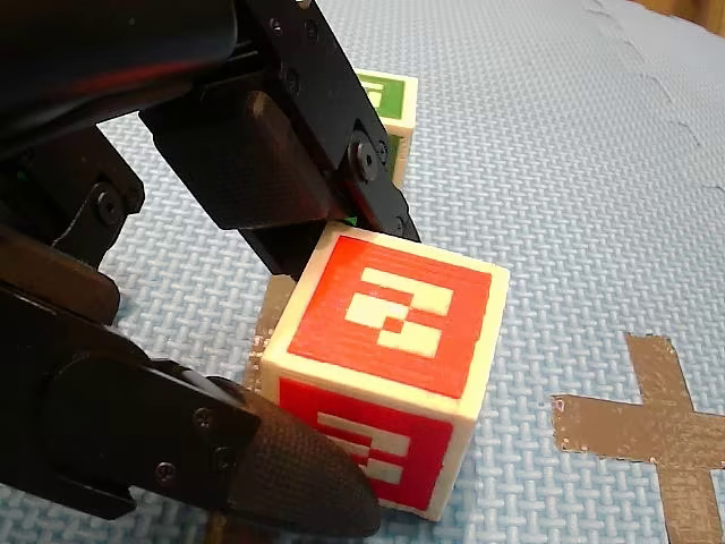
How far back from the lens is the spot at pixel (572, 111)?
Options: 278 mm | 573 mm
278 mm
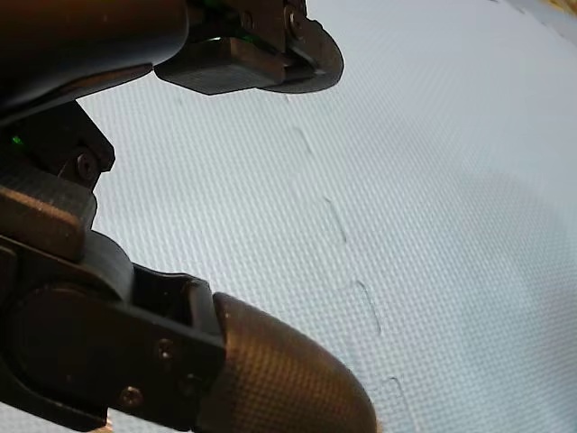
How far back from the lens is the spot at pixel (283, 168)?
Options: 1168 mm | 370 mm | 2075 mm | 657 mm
370 mm
